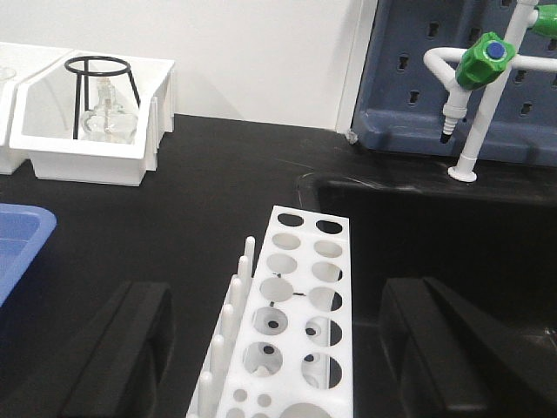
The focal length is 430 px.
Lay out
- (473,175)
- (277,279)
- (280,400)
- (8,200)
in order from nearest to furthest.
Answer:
(280,400), (277,279), (8,200), (473,175)

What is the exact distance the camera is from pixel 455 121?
0.488 metres

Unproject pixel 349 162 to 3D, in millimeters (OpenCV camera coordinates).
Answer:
(114, -58, 699)

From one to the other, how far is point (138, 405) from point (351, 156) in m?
0.663

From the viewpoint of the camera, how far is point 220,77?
2.508 ft

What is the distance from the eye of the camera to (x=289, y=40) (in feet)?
2.403

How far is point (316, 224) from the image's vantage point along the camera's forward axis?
0.373m

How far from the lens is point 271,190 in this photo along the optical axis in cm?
59.9

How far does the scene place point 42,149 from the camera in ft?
1.678

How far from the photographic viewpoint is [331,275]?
0.316m

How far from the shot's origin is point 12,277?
36.5 centimetres

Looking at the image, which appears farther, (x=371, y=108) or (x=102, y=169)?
(x=371, y=108)

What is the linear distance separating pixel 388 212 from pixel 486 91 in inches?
8.74

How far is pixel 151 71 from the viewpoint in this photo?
0.686 meters

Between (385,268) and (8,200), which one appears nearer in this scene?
(8,200)

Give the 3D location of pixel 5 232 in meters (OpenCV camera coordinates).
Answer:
(-0.280, 0.036, 0.444)

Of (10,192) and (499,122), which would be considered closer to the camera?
(10,192)

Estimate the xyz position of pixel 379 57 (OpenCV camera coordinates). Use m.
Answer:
(0.167, -0.235, 0.719)

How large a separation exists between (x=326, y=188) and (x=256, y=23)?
0.311 meters

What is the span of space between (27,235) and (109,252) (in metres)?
0.082

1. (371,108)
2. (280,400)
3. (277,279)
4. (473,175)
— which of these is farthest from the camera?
(371,108)

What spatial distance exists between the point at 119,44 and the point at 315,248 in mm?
576
